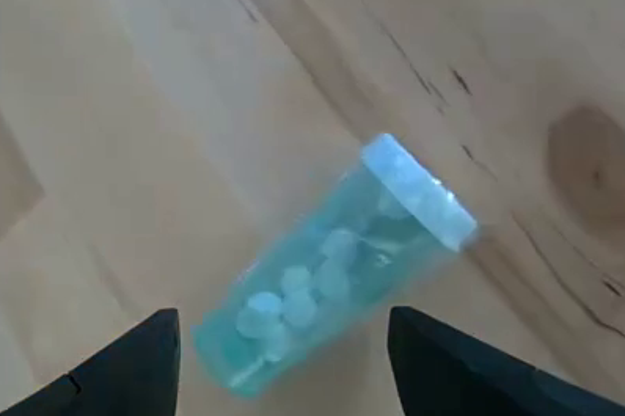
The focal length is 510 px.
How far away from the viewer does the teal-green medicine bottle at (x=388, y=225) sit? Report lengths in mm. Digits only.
97
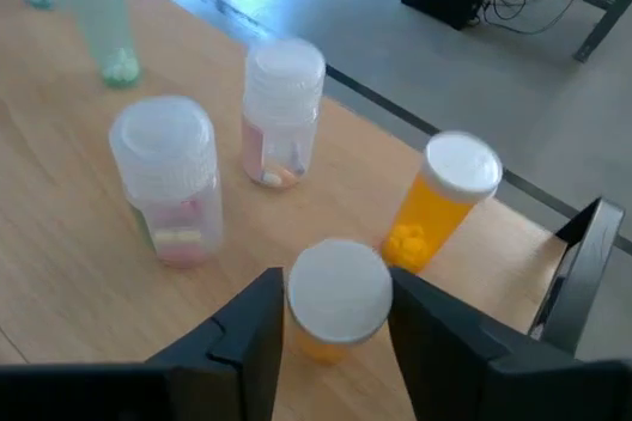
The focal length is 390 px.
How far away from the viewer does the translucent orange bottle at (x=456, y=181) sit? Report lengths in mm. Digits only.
125
